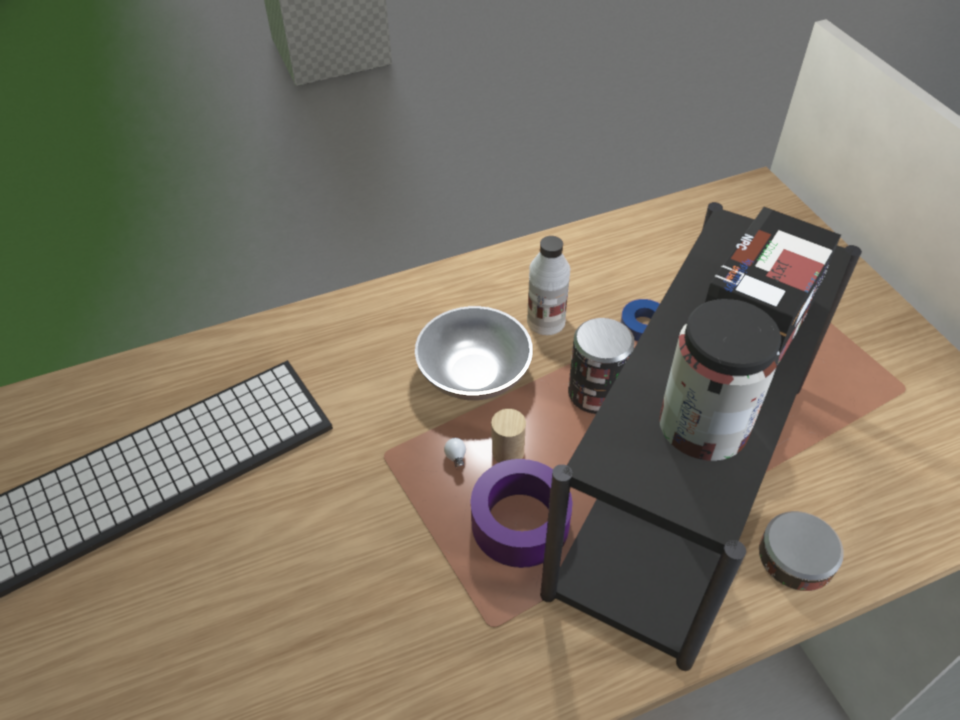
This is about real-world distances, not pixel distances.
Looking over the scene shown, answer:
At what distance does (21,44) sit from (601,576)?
144.88 inches

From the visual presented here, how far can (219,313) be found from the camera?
2.54 metres

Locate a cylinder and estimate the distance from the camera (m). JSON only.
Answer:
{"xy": [508, 435], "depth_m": 1.007}

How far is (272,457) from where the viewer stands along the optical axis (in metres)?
1.06

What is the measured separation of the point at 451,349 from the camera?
1165mm

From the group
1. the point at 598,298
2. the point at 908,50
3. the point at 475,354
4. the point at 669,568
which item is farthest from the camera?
the point at 908,50

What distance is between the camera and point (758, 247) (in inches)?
31.85

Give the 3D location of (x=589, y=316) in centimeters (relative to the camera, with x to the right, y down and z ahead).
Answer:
(15.6, -6.2, 121.7)

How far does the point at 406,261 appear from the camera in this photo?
2.68 metres

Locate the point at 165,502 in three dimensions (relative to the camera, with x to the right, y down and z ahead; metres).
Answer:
(-0.371, 0.168, 1.008)

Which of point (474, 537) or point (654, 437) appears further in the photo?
point (474, 537)

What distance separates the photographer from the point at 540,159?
9.906ft

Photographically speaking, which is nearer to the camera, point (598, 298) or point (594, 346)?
point (594, 346)

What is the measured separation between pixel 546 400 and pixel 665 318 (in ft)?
0.92

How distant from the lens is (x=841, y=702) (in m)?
1.78

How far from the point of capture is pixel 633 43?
11.574 ft

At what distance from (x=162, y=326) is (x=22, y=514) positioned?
159.1cm

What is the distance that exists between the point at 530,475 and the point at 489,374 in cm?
19.7

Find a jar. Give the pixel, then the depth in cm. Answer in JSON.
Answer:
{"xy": [719, 378], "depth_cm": 67.6}
